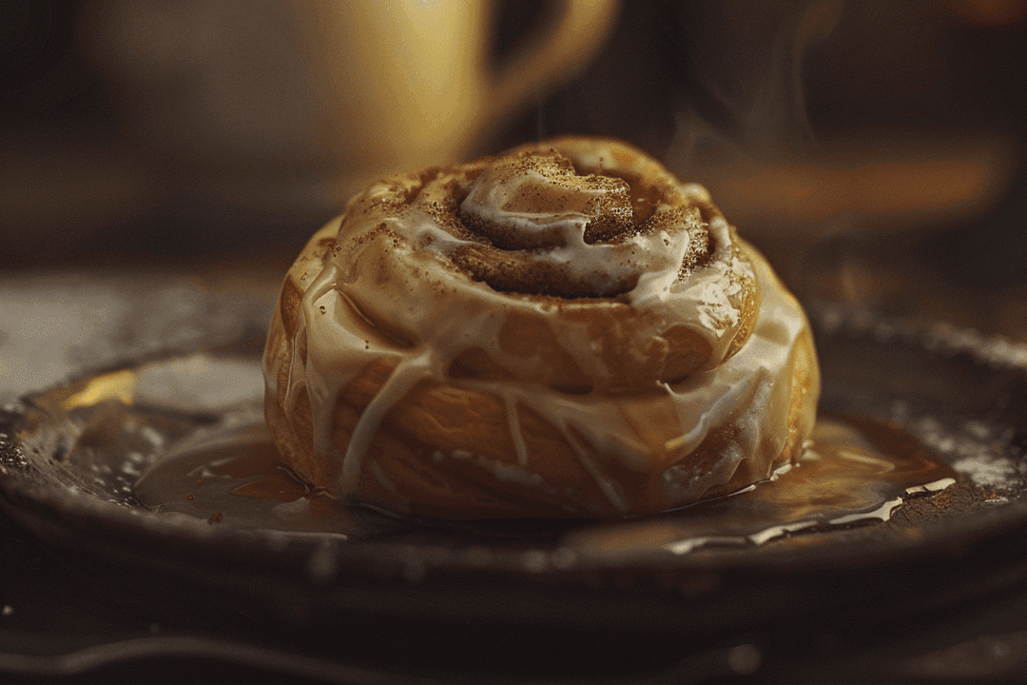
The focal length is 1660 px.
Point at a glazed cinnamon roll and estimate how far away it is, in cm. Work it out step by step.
Location: (534, 345)
Edges: (269, 342), (813, 350)
Size in pixels = √((813 − 269)² + (350 − 342)²) = 544 px
Physical size ≈ 9.8 cm
Distance from the camera = focal length × physical size / size in pixels = 1660 × 9.8 / 544 = 29.9 cm
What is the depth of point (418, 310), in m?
0.294
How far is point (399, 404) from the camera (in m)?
0.294
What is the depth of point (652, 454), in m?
0.290
